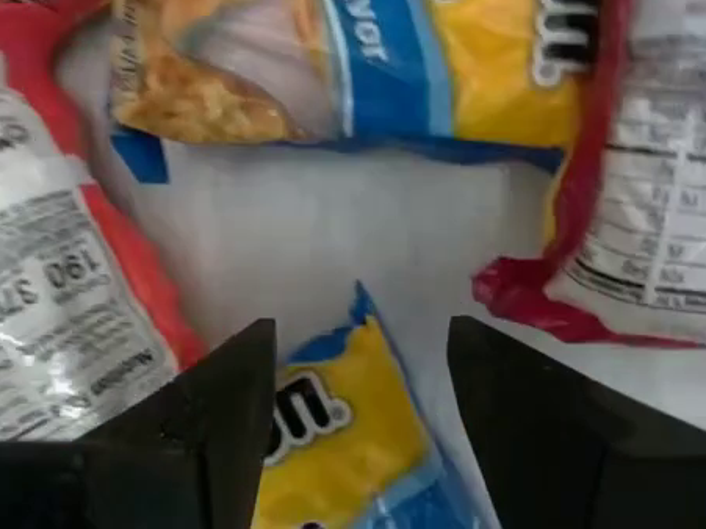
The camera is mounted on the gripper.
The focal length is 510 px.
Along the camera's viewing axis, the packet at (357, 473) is 10 centimeters out.
